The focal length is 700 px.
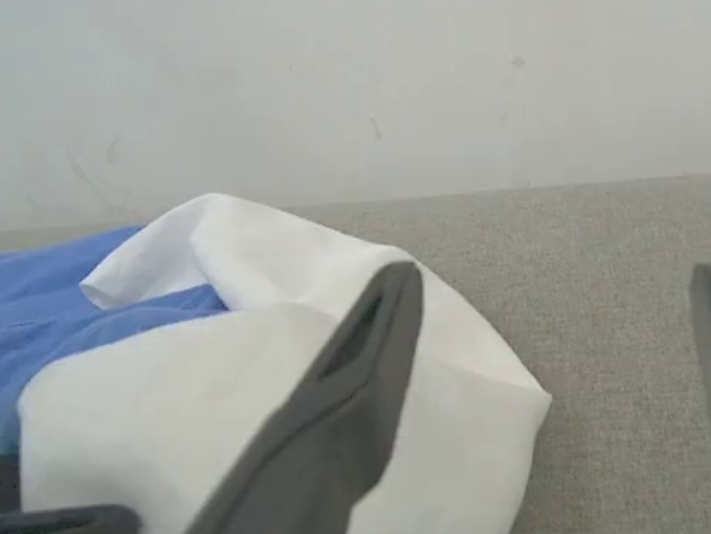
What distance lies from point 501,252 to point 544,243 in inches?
0.95

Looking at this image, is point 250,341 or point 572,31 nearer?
point 250,341

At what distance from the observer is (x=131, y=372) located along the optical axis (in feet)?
0.60

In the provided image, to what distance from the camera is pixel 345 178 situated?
24.94 inches

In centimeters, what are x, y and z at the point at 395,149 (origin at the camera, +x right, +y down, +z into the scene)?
(3.2, -9.8, 60.5)

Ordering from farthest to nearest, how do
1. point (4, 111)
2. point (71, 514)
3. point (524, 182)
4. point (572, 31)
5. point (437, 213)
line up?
point (4, 111) → point (524, 182) → point (572, 31) → point (437, 213) → point (71, 514)

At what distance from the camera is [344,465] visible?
0.09m

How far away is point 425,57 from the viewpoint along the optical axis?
0.55m

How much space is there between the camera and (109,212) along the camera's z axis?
2.334 feet

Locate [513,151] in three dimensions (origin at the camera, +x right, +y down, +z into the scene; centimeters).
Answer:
(12.9, -9.6, 58.0)

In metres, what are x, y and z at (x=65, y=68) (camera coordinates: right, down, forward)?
(-0.226, -0.160, 0.630)

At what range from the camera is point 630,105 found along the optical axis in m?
0.53

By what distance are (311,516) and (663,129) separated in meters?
0.54

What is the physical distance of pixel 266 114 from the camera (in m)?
0.61

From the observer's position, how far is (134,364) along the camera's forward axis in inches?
7.21

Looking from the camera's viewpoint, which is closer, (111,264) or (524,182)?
(111,264)

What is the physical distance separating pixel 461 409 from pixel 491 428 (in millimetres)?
14

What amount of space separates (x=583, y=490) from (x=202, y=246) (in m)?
0.20

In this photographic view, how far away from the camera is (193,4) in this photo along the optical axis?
56.9 cm

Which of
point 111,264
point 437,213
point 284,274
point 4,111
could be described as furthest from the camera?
point 4,111

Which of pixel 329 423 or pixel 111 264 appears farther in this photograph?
pixel 111 264

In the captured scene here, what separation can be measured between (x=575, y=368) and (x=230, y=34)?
1.353ft

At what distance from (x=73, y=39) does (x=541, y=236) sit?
1.392 feet
